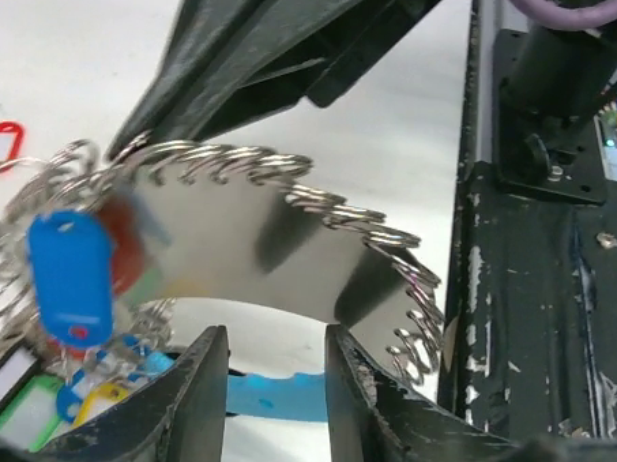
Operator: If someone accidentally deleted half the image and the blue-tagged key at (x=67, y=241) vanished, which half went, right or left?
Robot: left
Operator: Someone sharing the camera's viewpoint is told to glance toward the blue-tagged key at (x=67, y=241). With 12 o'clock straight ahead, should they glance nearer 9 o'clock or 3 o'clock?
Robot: 9 o'clock
